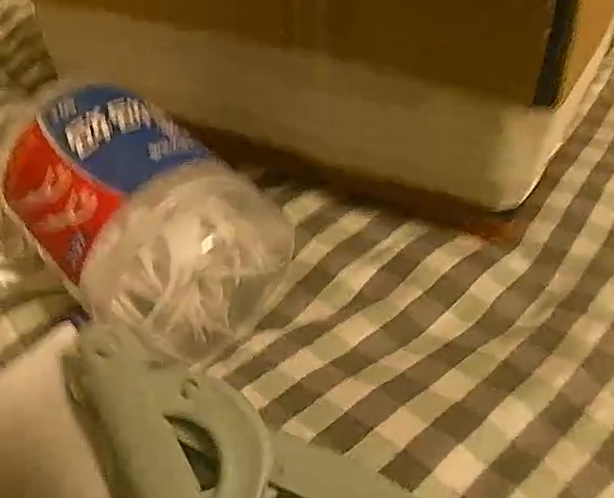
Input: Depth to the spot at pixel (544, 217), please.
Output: 0.201 meters
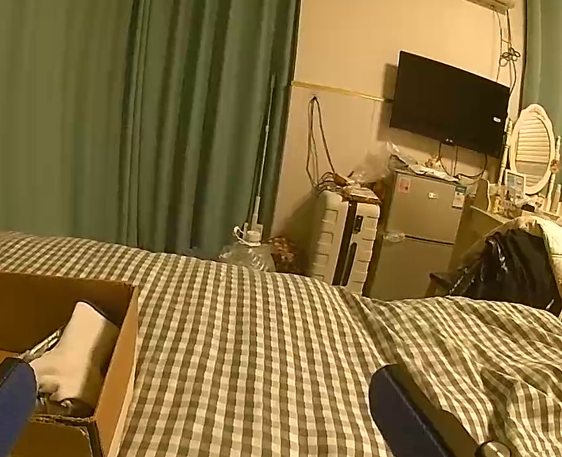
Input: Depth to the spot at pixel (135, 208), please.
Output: 2.275 meters
